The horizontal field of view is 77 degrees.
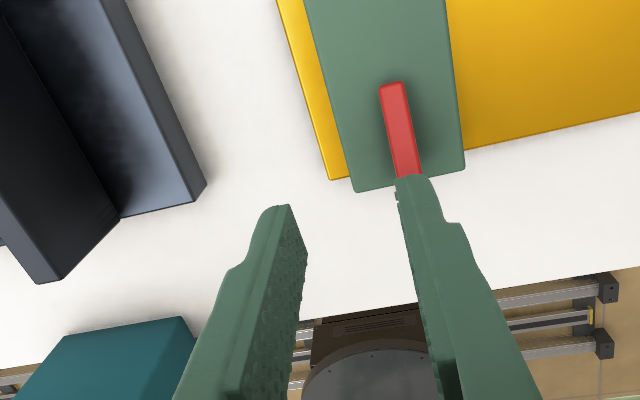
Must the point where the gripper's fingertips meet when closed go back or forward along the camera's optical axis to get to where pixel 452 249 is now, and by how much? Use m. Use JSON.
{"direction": "back", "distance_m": 0.059}

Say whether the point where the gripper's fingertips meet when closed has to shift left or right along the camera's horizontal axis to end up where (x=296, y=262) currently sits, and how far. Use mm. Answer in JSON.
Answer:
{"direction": "left", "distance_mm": 18}

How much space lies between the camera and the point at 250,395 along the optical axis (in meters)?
0.076

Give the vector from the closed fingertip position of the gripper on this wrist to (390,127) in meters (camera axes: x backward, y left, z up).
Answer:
(-0.009, -0.017, 0.028)

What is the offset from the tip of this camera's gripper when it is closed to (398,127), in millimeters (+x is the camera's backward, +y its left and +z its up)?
(-9, -20, 28)

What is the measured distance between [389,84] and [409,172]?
35mm

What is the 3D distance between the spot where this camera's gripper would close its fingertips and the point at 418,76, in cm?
5.7

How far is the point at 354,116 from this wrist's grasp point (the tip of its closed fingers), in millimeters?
40

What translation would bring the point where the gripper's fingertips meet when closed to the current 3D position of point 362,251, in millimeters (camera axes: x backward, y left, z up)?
(-102, -16, -32)

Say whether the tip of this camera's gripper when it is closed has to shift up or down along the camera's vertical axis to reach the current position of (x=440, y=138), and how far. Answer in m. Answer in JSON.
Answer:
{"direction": "up", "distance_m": 0.026}

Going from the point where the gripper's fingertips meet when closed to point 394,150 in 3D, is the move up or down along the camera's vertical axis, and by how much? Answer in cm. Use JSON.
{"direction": "up", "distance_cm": 2.0}

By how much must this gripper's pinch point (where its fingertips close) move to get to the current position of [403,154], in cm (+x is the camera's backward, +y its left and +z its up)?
(-1.0, -2.2, 1.8)

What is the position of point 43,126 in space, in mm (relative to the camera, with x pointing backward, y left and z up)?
(-182, 126, 34)

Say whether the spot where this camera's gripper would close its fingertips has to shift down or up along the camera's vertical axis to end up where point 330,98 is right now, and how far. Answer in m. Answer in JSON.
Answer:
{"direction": "up", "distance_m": 0.042}

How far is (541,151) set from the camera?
21.1 cm

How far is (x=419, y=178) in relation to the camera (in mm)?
120

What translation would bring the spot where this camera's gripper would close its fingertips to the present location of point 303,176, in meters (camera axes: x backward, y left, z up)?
(-0.081, 0.020, 0.014)

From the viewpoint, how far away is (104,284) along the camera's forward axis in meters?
0.275
